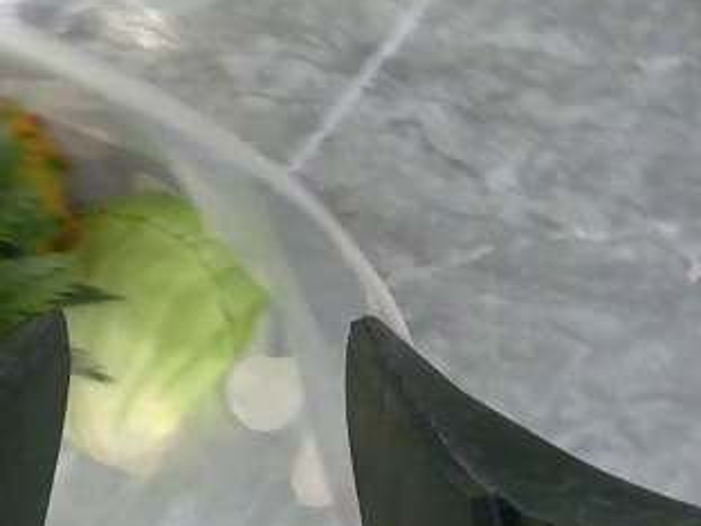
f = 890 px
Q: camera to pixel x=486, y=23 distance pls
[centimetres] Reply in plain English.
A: Pixel x=486, y=23 has a depth from the camera of 36.1 centimetres.
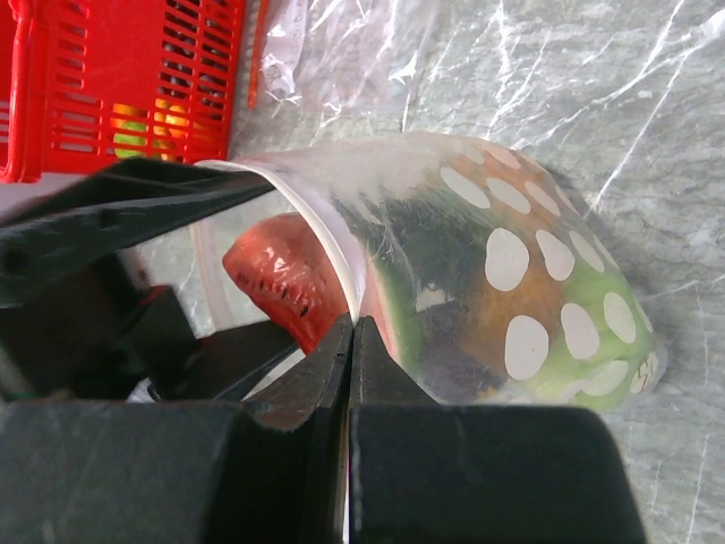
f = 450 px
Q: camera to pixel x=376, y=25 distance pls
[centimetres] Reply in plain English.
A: Pixel x=376, y=25 has a depth from the camera of 44.5 centimetres.
